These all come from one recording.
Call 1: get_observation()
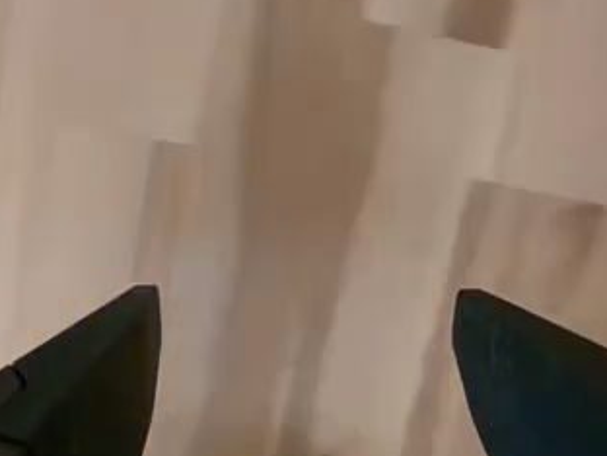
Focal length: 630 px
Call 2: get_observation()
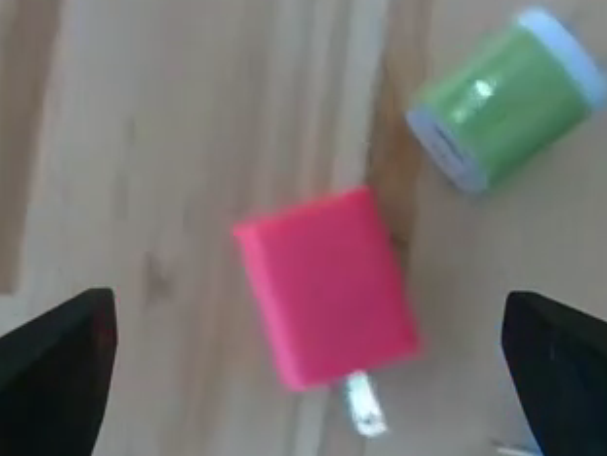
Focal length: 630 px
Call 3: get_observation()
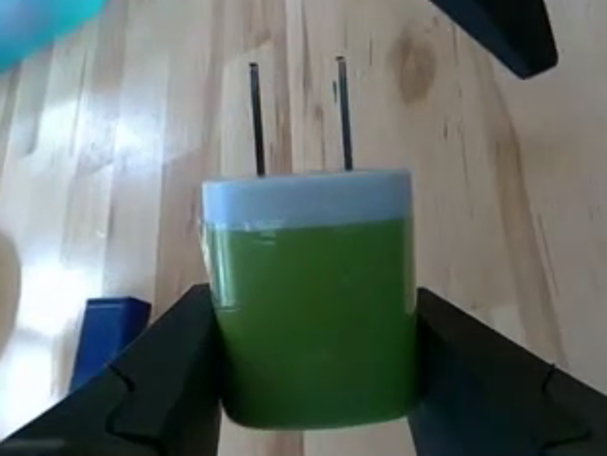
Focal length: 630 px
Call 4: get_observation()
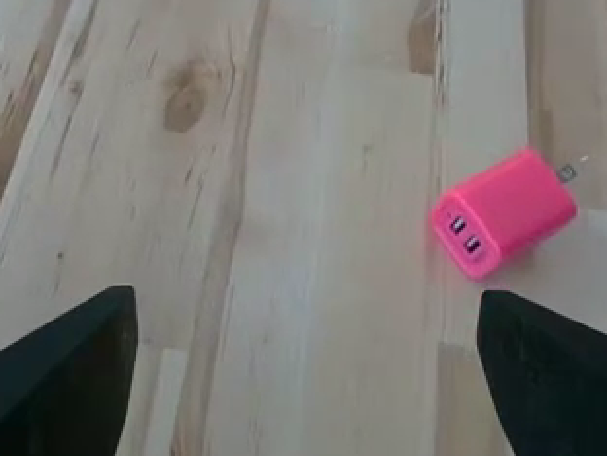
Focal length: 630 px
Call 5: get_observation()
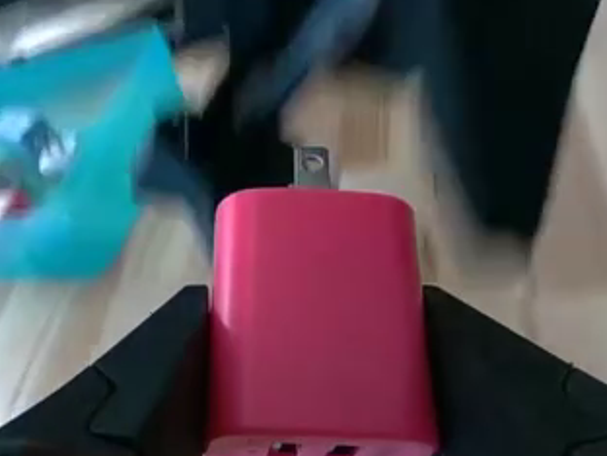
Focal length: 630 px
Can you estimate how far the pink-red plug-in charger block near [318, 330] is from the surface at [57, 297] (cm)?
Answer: It comes to 34.1 cm.
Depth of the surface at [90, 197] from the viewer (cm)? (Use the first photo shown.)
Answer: Roughly 19.8 cm from the viewpoint.
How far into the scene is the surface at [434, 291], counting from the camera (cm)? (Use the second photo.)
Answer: The surface at [434, 291] sits about 17.2 cm away.
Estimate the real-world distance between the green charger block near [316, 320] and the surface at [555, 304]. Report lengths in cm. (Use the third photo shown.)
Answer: My estimate is 14.9 cm.
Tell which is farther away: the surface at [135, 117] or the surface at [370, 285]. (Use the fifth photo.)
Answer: I'd go with the surface at [135, 117].
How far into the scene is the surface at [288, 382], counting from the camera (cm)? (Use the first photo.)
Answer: I'd say 21.4 cm.
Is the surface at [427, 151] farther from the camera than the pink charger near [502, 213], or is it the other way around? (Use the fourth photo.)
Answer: The surface at [427, 151], it's more distant.
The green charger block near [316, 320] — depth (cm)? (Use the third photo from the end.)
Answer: 8.3 cm from the camera.
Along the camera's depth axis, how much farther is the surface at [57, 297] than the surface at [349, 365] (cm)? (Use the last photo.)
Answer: I'd say 30.2 cm.
